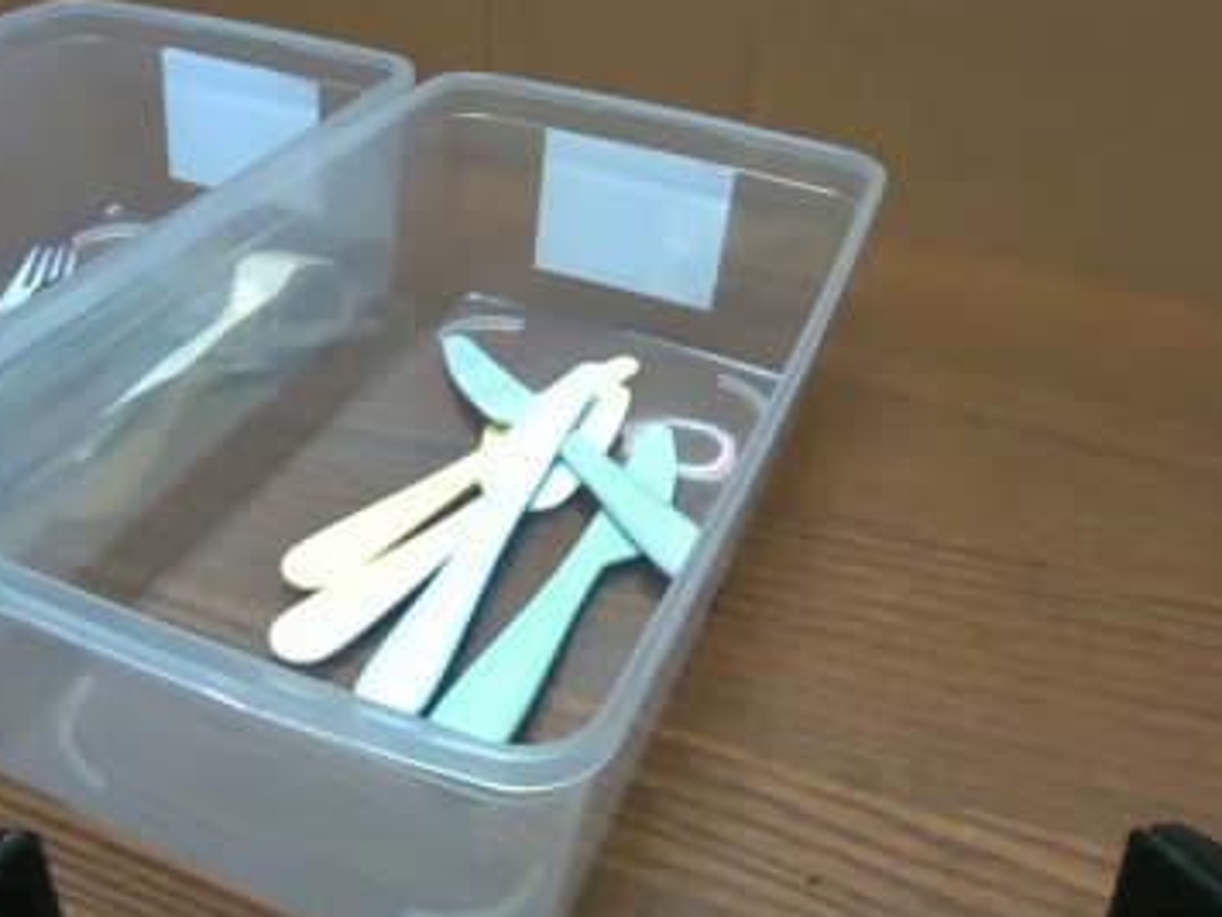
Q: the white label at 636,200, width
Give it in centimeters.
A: Somewhere near 8 cm.
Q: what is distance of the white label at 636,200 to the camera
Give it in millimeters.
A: About 459 mm from the camera.
